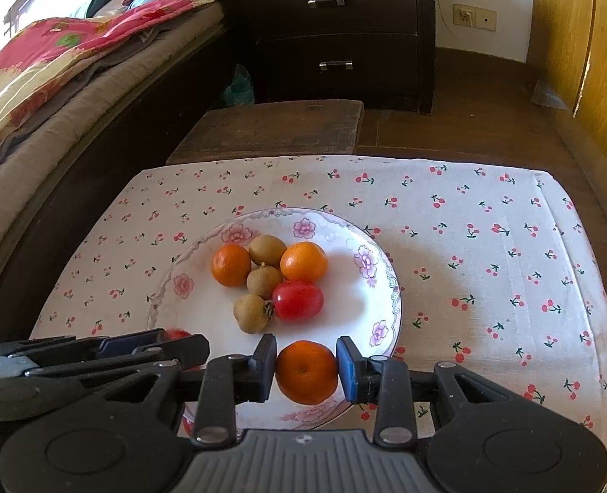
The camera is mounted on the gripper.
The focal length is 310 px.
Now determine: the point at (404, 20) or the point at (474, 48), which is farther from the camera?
point at (474, 48)
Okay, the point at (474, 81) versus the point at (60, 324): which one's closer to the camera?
point at (60, 324)
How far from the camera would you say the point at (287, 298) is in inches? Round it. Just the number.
8
